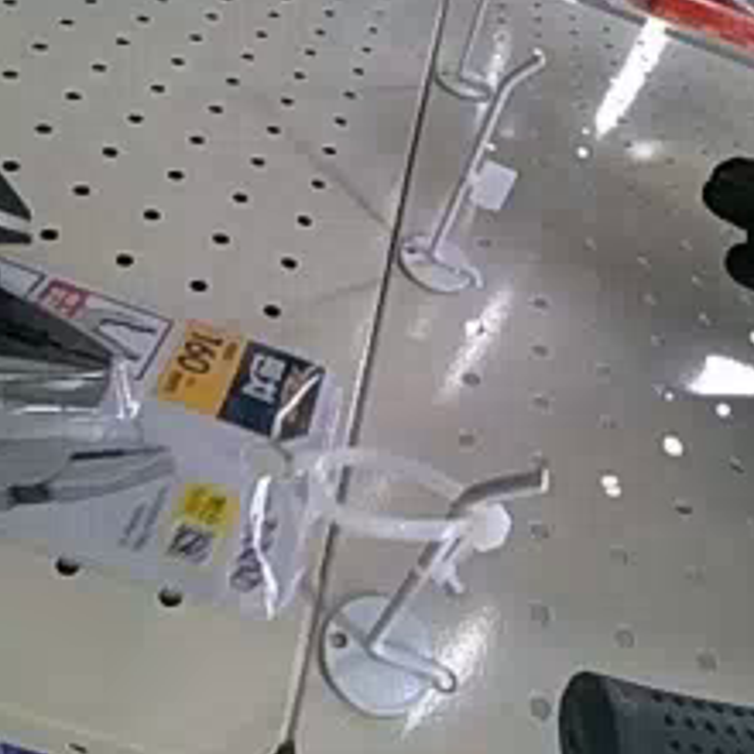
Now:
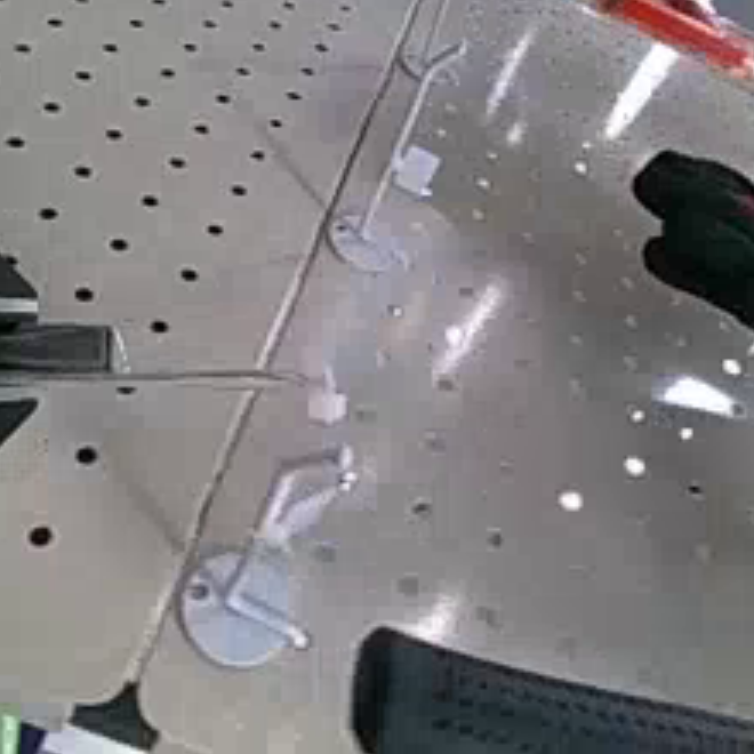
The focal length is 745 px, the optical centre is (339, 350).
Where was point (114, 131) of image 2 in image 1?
[175, 172]
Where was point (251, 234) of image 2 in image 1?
[324, 264]
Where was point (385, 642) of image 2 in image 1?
[595, 688]
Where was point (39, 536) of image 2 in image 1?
[168, 596]
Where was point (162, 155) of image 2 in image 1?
[226, 192]
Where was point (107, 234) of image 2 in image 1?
[186, 276]
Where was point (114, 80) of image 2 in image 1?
[166, 120]
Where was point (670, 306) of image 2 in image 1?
[740, 301]
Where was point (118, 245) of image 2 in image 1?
[197, 286]
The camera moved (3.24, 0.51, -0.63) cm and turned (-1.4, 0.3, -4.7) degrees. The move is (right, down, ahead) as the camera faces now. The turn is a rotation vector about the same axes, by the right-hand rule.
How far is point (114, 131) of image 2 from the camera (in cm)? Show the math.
Same point in image 1: (175, 172)
Lens distortion: small
Corrected for the turn = (175, 172) rotated by (1.4, -0.3, 4.7) degrees = (186, 139)
Disparity in x = 186 - 114 = 72 px
Pixels from centre = 186 - 339 = -153 px
Depth = (focal length × move right - pixels from centre × move ahead) / disparity = (745 × 3.24 - (-153) × (-0.63)) / 72 = (2413.8 - 96.39) / 72 = 2317.41 / 72 = 32.2 cm
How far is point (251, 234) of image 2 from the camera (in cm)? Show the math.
Same point in image 1: (324, 264)
Lens distortion: small
Corrected for the turn = (324, 264) rotated by (1.4, -0.3, 4.7) degrees = (328, 244)
Disparity in x = 328 - 251 = 77 px
Pixels from centre = 328 - 339 = -11 px
Depth = (focal length × move right - pixels from centre × move ahead) / disparity = (745 × 3.24 - (-11) × (-0.63)) / 77 = (2413.8 - 6.93) / 77 = 2406.87 / 77 = 31.3 cm
